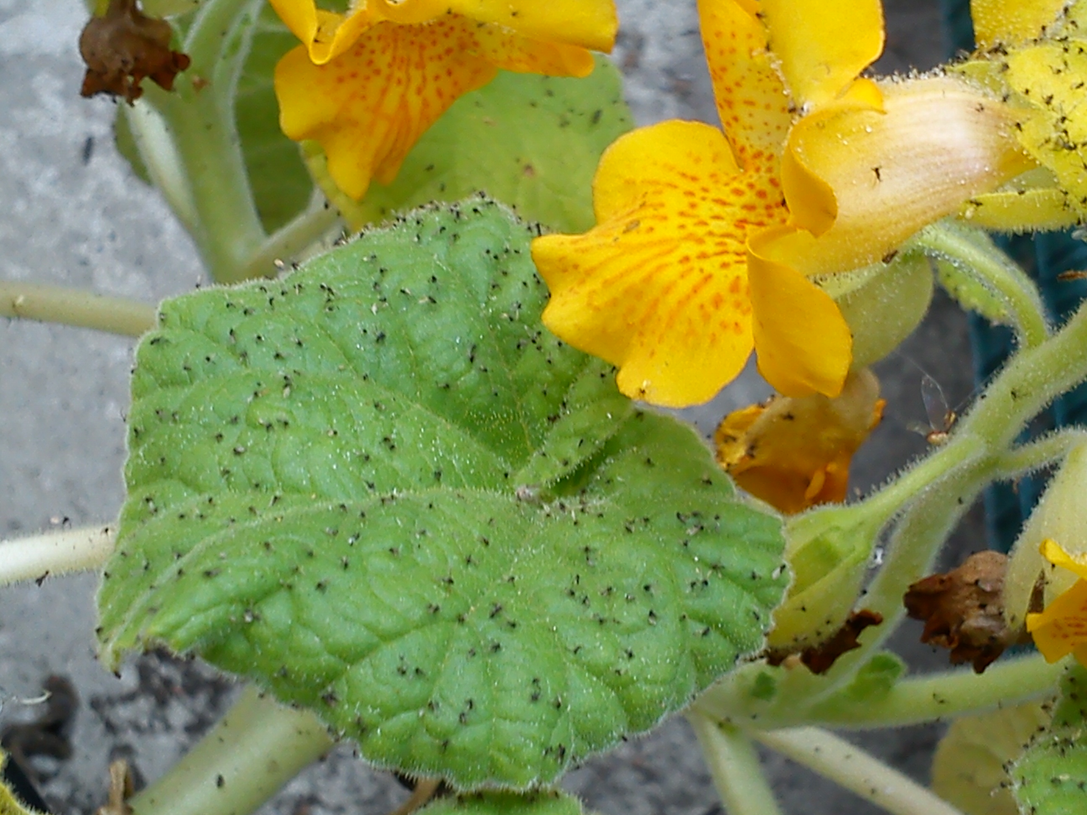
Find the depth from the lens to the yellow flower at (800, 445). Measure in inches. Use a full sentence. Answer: The yellow flower at (800, 445) has a depth from the camera of 7 inches.
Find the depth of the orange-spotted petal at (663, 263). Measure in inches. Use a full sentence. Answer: The orange-spotted petal at (663, 263) has a depth from the camera of 6 inches.
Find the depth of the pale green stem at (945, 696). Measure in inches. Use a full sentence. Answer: The pale green stem at (945, 696) has a depth from the camera of 7 inches.
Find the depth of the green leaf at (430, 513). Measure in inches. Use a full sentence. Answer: The green leaf at (430, 513) has a depth from the camera of 6 inches.
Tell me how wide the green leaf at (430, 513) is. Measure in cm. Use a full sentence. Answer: Width-wise, the green leaf at (430, 513) comes in at 6 centimeters.
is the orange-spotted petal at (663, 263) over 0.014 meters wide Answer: yep
